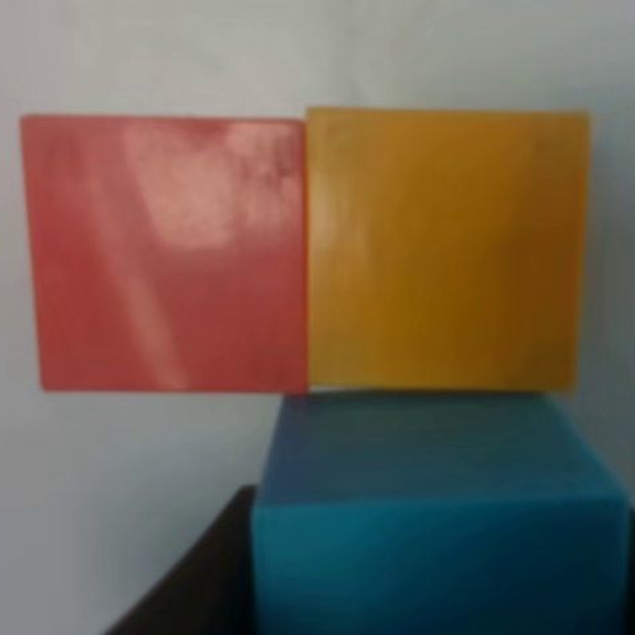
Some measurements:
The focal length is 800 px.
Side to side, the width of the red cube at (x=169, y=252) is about 4.1 cm.
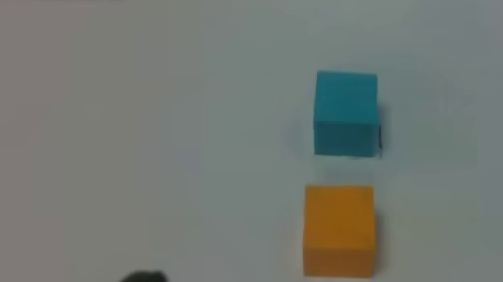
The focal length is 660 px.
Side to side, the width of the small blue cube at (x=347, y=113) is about 4.2 cm.
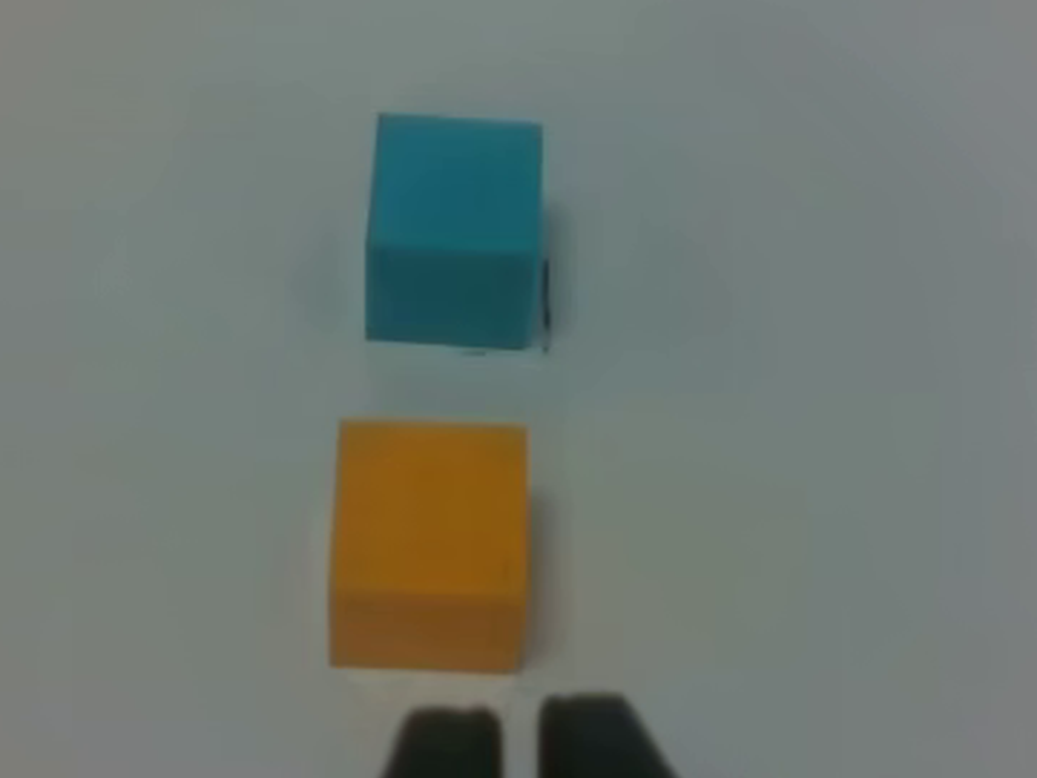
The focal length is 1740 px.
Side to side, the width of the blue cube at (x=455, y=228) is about 4.1 cm.
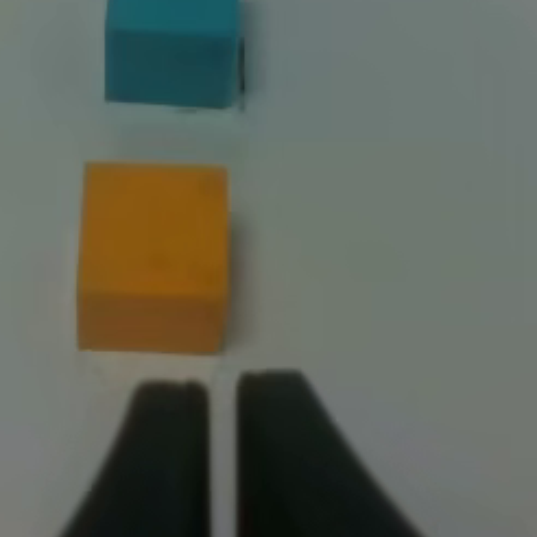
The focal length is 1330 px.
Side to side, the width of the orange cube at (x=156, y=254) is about 4.0 cm.
